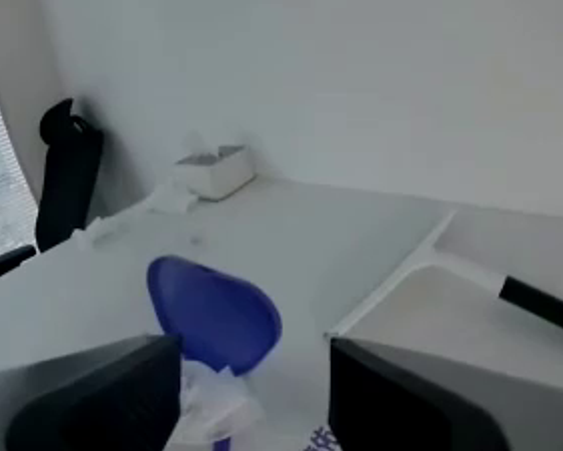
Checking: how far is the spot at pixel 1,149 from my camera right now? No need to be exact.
101 centimeters

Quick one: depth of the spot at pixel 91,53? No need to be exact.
77 centimeters

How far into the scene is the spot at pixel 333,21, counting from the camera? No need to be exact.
36 centimeters

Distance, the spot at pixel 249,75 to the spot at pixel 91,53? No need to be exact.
68 centimeters

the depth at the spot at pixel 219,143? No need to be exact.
62 centimeters

